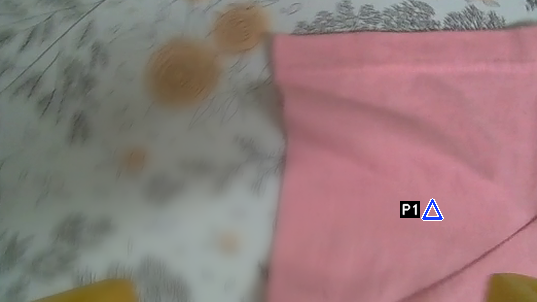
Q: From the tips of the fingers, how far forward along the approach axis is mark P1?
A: around 4.2 inches
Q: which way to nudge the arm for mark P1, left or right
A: right
